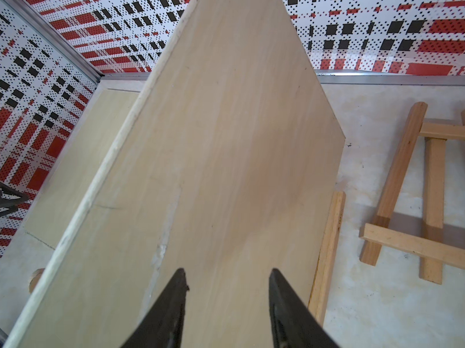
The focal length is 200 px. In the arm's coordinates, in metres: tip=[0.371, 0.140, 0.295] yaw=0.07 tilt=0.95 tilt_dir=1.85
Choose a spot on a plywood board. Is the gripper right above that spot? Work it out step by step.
Plywood board: at (230, 135)
Spot straight below the gripper: (253, 278)
Error right in the image ≈ -0.002 m
Error up in the image ≈ 0.094 m
Image right, in the arm's axes = (cos(yaw), sin(yaw)) = (cos(0.07), sin(0.07)) = (0.998, 0.070)
Image up, in the arm's axes = (-sin(yaw), cos(yaw)) = (-0.070, 0.998)
Move = error right · image right + error up · image up = -0.002 · (0.998, 0.070) + 0.094 · (-0.070, 0.998) = (-0.009, 0.094) m
New position = tip + move = (0.371, 0.140) + (-0.009, 0.094) = (0.362, 0.234) m
Length of the move = √((-0.009)² + 0.094²) = 0.094 m
Lined up (within 0.02 m)? 0.094 ≥ 0.02, so no
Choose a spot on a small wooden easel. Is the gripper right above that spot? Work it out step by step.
Small wooden easel: at (432, 192)
Spot straight below the gripper: (253, 278)
Error right in the image ≈ 0.263 m
Error up in the image ≈ 0.113 m
Image right, in the arm's axes = (cos(yaw), sin(yaw)) = (cos(0.07), sin(0.07)) = (0.998, 0.070)
Image up, in the arm's axes = (-sin(yaw), cos(yaw)) = (-0.070, 0.998)
Move = error right · image right + error up · image up = 0.263 · (0.998, 0.070) + 0.113 · (-0.070, 0.998) = (0.255, 0.131) m
New position = tip + move = (0.371, 0.140) + (0.255, 0.131) = (0.626, 0.271) m
Length of the move = √(0.255² + 0.131²) = 0.287 m
Lined up (within 0.02 m)? 0.287 ≥ 0.02, so no
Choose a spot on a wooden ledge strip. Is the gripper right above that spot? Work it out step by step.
Wooden ledge strip: at (328, 256)
Spot straight below the gripper: (253, 278)
Error right in the image ≈ 0.092 m
Error up in the image ≈ 0.027 m
Image right, in the arm's axes = (cos(yaw), sin(yaw)) = (cos(0.07), sin(0.07)) = (0.998, 0.070)
Image up, in the arm's axes = (-sin(yaw), cos(yaw)) = (-0.070, 0.998)
Move = error right · image right + error up · image up = 0.092 · (0.998, 0.070) + 0.027 · (-0.070, 0.998) = (0.090, 0.033) m
New position = tip + move = (0.371, 0.140) + (0.090, 0.033) = (0.461, 0.173) m
Length of the move = √(0.090² + 0.033²) = 0.096 m
Lined up (within 0.02 m)? 0.096 ≥ 0.02, so no
